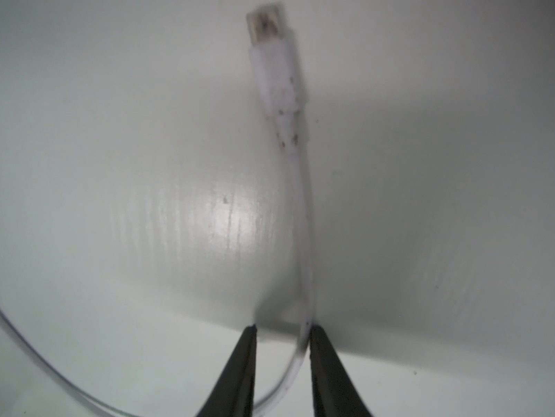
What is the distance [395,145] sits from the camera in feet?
0.217

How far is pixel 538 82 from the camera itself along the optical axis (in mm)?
55

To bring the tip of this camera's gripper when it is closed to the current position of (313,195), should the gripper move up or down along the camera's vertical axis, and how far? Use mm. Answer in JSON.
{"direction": "up", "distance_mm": 54}

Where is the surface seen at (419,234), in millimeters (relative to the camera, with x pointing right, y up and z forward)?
(46, -8, 75)

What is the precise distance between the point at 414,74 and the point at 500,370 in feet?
0.349

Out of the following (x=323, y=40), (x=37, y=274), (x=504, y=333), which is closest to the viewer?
(x=323, y=40)

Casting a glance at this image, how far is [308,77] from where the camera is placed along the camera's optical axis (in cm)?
6.3

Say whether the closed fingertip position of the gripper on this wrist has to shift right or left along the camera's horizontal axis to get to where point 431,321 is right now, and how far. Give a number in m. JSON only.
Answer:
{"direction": "right", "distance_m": 0.054}

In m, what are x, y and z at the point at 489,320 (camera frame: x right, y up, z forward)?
(0.075, -0.037, 0.081)

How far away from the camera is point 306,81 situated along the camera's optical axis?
64mm

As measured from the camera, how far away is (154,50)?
67 mm

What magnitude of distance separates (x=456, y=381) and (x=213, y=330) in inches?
4.05

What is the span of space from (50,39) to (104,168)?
3.7cm

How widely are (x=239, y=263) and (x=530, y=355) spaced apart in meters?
0.110

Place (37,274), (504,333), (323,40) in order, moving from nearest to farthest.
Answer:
(323,40) < (504,333) < (37,274)

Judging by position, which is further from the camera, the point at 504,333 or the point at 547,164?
the point at 504,333

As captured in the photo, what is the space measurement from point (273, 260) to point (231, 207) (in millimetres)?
24

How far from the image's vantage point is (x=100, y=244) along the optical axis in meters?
0.097

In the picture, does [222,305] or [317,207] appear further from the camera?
[222,305]

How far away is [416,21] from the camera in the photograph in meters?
0.055

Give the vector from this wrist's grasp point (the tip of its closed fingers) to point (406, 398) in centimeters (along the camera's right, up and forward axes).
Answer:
(5.3, -2.7, 0.6)

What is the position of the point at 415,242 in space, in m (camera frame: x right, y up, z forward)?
(0.045, -0.010, 0.076)

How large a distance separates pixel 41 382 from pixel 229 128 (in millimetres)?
195

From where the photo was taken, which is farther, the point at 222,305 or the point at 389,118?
the point at 222,305

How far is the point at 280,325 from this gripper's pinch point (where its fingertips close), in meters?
0.005

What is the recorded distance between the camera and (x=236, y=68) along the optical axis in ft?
0.214

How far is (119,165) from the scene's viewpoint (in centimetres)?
8.2
